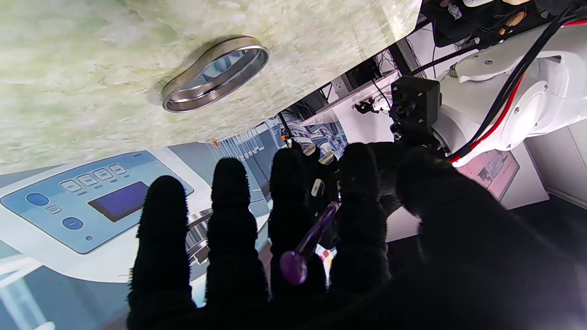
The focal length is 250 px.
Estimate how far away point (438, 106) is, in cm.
23.3
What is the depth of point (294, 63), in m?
0.554
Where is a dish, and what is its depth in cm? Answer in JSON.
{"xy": [215, 74], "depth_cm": 42.7}
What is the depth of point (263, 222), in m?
0.975
